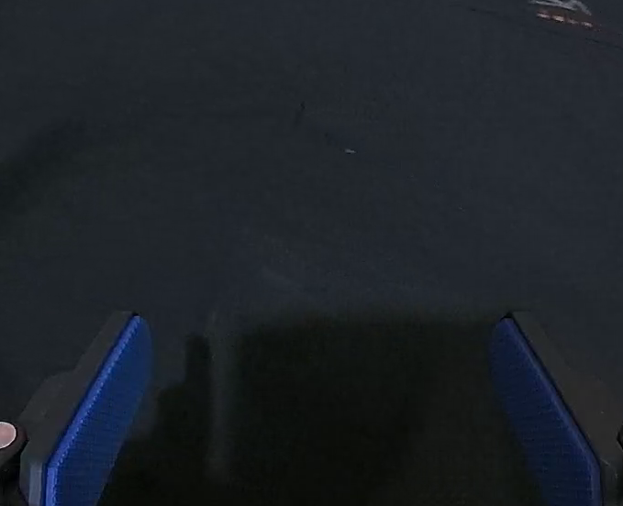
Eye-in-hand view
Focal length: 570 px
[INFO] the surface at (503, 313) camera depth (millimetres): 165
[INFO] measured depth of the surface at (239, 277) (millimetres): 167
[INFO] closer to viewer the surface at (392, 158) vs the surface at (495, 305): surface at (495, 305)
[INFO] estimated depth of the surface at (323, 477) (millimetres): 140
